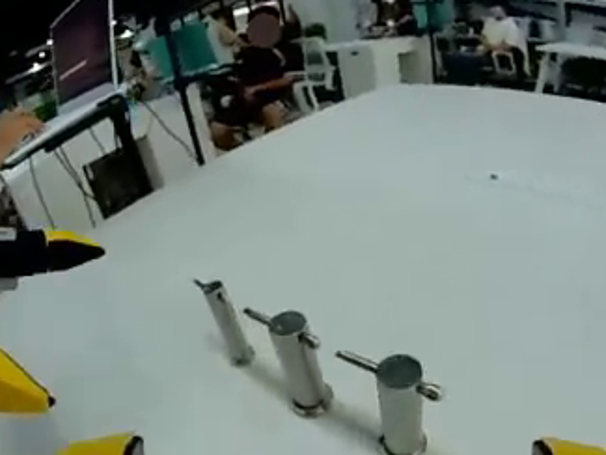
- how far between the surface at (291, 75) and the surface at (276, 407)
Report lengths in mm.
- 2653 mm.
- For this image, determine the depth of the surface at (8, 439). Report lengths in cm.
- 21.7 cm.
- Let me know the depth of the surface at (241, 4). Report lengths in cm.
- 500.7 cm.
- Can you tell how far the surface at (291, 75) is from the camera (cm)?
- 260.2 cm.
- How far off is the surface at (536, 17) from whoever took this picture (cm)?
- 383.8 cm.
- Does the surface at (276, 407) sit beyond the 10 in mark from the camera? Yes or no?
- No.
